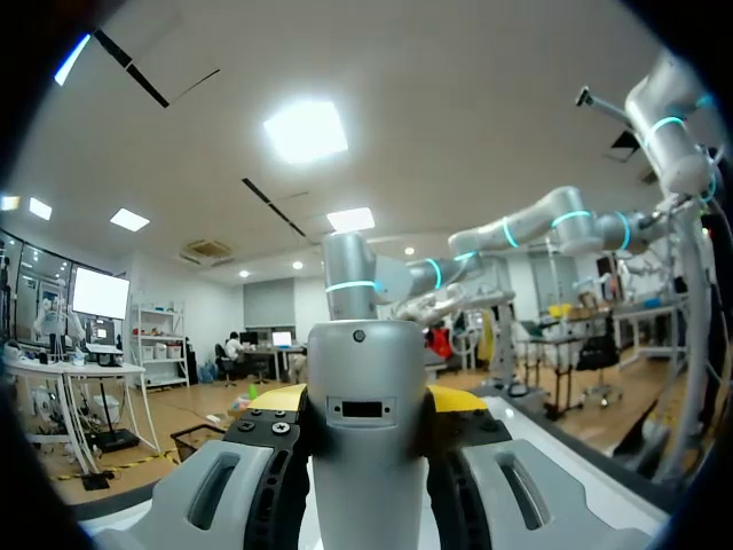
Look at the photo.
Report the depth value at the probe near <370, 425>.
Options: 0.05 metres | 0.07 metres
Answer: 0.07 metres
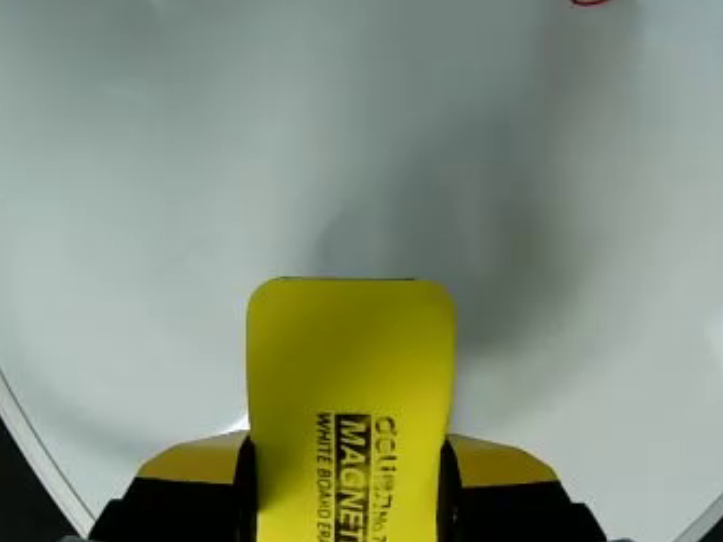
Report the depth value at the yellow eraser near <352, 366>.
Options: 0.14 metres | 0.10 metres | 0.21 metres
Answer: 0.10 metres
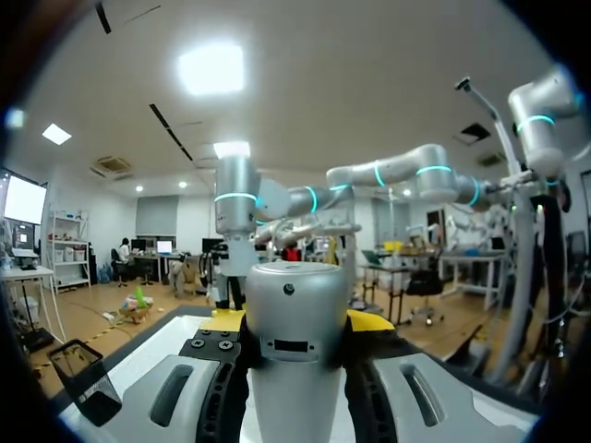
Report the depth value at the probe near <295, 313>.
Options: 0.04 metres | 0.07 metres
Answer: 0.07 metres
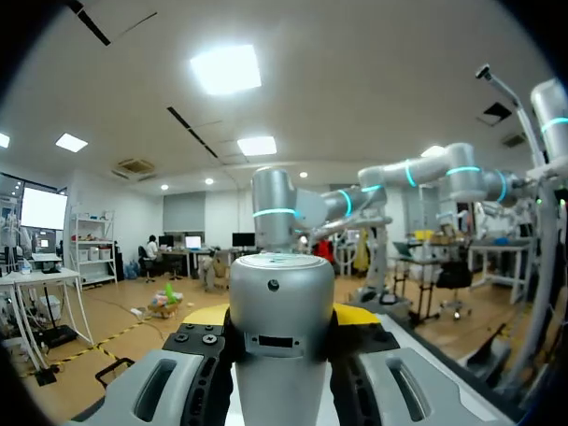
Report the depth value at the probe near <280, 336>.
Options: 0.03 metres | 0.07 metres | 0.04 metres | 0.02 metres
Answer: 0.07 metres
